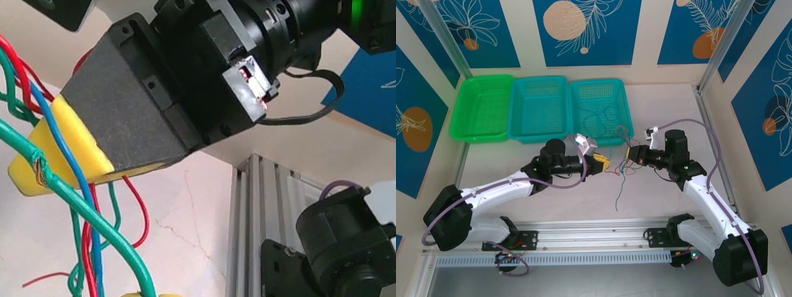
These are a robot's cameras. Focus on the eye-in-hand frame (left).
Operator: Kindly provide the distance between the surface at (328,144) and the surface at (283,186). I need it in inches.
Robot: 4.2 inches.
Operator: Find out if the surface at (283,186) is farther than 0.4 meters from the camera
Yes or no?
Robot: Yes.
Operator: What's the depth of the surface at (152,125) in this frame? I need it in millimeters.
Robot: 160 millimeters.
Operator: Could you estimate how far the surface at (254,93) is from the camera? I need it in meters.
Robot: 0.161 meters.
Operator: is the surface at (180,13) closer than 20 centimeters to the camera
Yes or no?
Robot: Yes.
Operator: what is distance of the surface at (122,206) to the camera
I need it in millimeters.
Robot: 453 millimeters.
